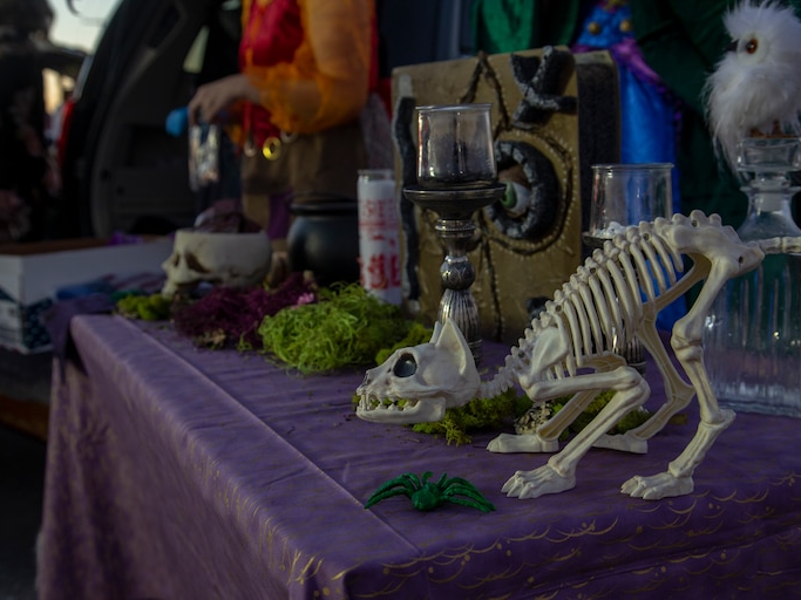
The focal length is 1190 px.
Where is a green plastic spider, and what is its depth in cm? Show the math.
Pixel: (432, 492)
Opposite edges: (375, 490), (494, 505)
Span in pixels = √((494 − 375)² + (505 − 490)²) = 120 px
Actual span ≈ 8.9 cm
Distance from the camera = focal length × actual span ÷ span in pixels = 1190 × 8.9 ÷ 120 = 88.3 cm
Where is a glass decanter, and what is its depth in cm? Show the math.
Pixel: (768, 298)
Opposite edges: (766, 413), (775, 138)
Span in pixels = √((775 − 766)² + (413 − 138)²) = 275 px
Actual span ≈ 24.9 cm
Distance from the camera = focal length × actual span ÷ span in pixels = 1190 × 24.9 ÷ 275 = 107.7 cm
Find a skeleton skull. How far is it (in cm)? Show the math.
Pixel: (421, 380)
Opposite edges: (357, 414), (472, 354)
Span in pixels = √((472 − 357)² + (414 − 354)²) = 130 px
Actual span ≈ 10.3 cm
Distance from the camera = focal length × actual span ÷ span in pixels = 1190 × 10.3 ÷ 130 = 94.3 cm
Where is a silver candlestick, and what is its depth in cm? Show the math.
Pixel: (455, 199)
Opposite edges: (453, 106), (476, 363)
Span in pixels = √((476 − 453)² + (363 − 106)²) = 258 px
Actual span ≈ 23.3 cm
Distance from the camera = focal length × actual span ÷ span in pixels = 1190 × 23.3 ÷ 258 = 107.5 cm
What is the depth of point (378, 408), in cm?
95.5
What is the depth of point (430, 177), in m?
1.080
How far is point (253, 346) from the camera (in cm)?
134.1
